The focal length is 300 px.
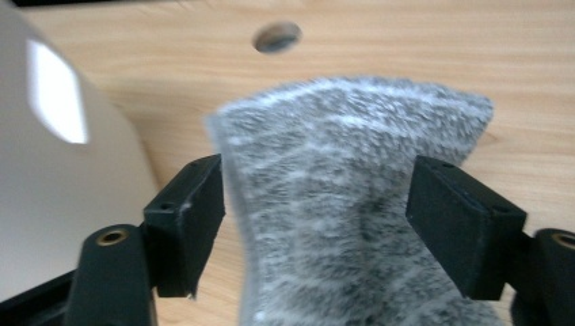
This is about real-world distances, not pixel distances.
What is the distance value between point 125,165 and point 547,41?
321 millimetres

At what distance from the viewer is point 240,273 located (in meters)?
0.181

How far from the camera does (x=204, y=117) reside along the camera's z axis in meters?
0.262

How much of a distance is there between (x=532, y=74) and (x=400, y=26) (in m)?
0.108

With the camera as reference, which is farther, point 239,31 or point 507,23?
point 239,31

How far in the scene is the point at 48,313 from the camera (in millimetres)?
60

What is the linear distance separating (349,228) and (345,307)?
0.033 metres

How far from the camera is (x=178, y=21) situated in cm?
36.7

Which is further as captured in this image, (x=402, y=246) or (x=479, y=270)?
(x=402, y=246)

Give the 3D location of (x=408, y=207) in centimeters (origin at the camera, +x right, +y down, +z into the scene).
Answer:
(4.2, 1.5, 10.1)

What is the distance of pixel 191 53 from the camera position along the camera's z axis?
1.053 feet

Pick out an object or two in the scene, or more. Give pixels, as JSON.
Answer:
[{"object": "cloth", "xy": [346, 169]}]

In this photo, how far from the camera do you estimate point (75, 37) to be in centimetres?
42.1

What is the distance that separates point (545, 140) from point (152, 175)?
0.275m

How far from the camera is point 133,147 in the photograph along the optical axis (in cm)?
24.4

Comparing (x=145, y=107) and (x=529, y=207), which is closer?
(x=529, y=207)

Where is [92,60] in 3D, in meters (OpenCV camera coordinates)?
(-0.246, -0.131, 0.371)

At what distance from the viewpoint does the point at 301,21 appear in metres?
0.302
